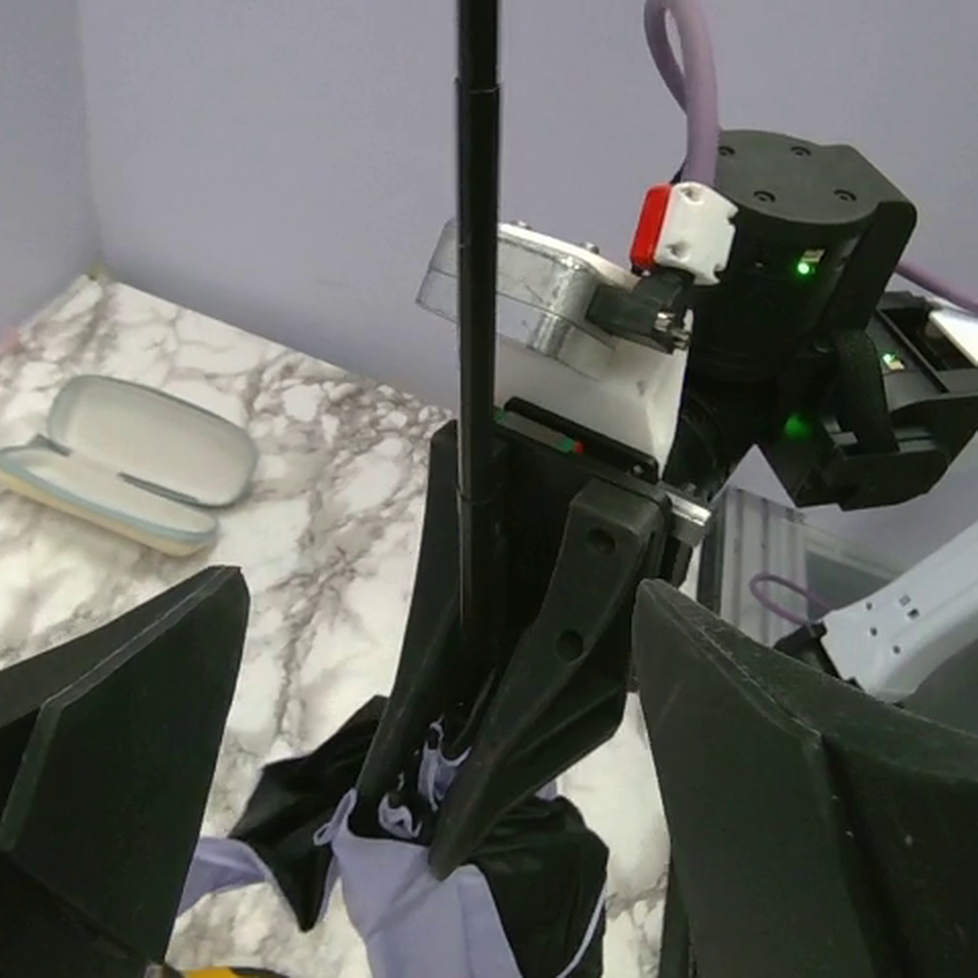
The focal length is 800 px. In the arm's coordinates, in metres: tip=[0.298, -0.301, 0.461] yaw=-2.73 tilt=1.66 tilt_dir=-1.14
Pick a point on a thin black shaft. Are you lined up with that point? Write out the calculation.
Thin black shaft: pixel (475, 418)
Where the gripper would land if lowered vertically: (348, 860)
Error right in the image ≈ 0.008 m
Error up in the image ≈ 0.049 m
Image right, in the arm's axes = (cos(yaw), sin(yaw)) = (cos(-2.73), sin(-2.73)) = (-0.916, -0.400)
Image up, in the arm's axes = (-sin(yaw), cos(yaw)) = (0.400, -0.916)
Move = error right × image right + error up × image up = 0.008 × (-0.916, -0.400) + 0.049 × (0.400, -0.916) = (0.012, -0.048) m
Target = tip + move = (0.298, -0.301) + (0.012, -0.048) = (0.310, -0.349) m
Length of the move = √(0.012² + (-0.048)²) = 0.049 m
Lined up (within 0.02 m)? 0.049 ≥ 0.02, so no
